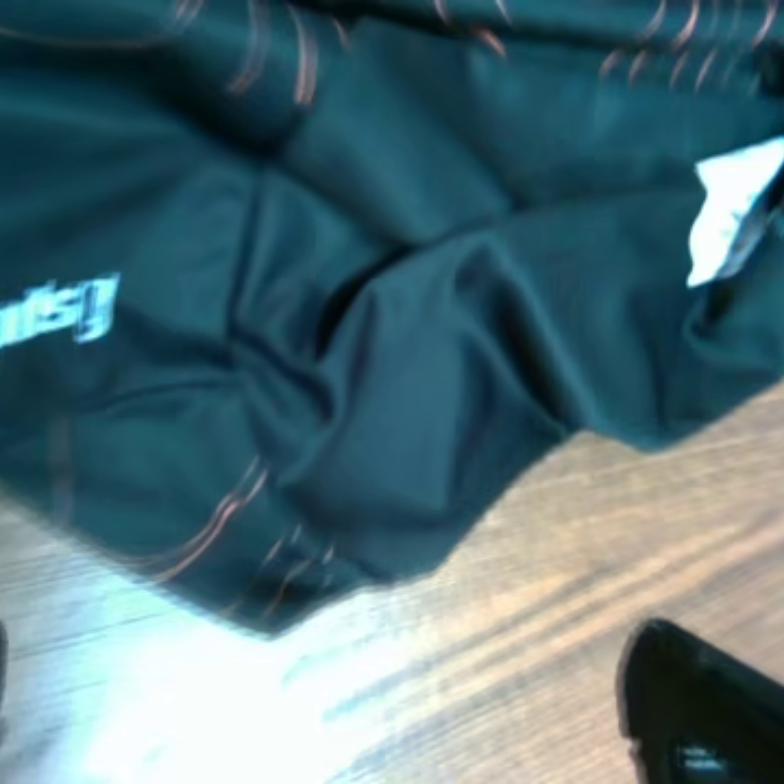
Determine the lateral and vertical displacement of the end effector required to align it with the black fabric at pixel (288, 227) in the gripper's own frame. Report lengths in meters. 0.007 left, then 0.030 up
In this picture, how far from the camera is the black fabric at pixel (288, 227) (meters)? 0.183
